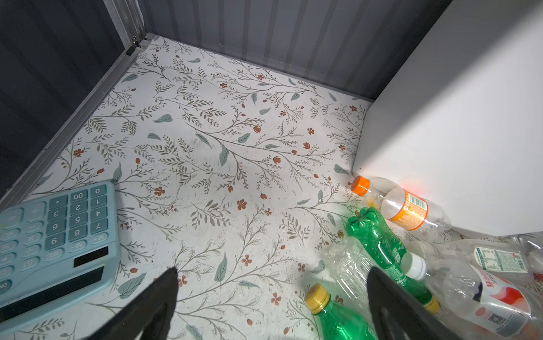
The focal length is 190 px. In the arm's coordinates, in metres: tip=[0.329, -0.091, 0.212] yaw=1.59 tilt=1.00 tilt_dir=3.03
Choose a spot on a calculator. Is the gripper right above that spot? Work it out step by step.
Calculator: at (59, 233)
Spot straight below the gripper: (242, 286)
Error right in the picture ≈ -0.223 m
Error up in the picture ≈ 0.053 m
Picture right, in the arm's axes = (cos(yaw), sin(yaw)) = (cos(1.59), sin(1.59)) = (-0.019, 1.000)
Picture up, in the arm's axes = (-sin(yaw), cos(yaw)) = (-1.000, -0.019)
Move = error right × picture right + error up × picture up = -0.223 × (-0.019, 1.000) + 0.053 × (-1.000, -0.019) = (-0.049, -0.224) m
New position = tip + move = (0.329, -0.091) + (-0.049, -0.224) = (0.280, -0.315) m
Distance to move = √((-0.049)² + (-0.224)²) = 0.229 m
Lined up (within 0.02 m)? 0.229 ≥ 0.02, so no
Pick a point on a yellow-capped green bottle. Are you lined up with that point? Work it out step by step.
Yellow-capped green bottle: at (344, 325)
Spot straight below the gripper: (242, 286)
Error right in the picture ≈ 0.121 m
Error up in the picture ≈ -0.040 m
Picture right, in the arm's axes = (cos(yaw), sin(yaw)) = (cos(1.59), sin(1.59)) = (-0.019, 1.000)
Picture up, in the arm's axes = (-sin(yaw), cos(yaw)) = (-1.000, -0.019)
Move = error right × picture right + error up × picture up = 0.121 × (-0.019, 1.000) + (-0.040) × (-1.000, -0.019) = (0.038, 0.122) m
New position = tip + move = (0.329, -0.091) + (0.038, 0.122) = (0.367, 0.031) m
Distance to move = √(0.038² + 0.122²) = 0.128 m
Lined up (within 0.02 m)? 0.128 ≥ 0.02, so no
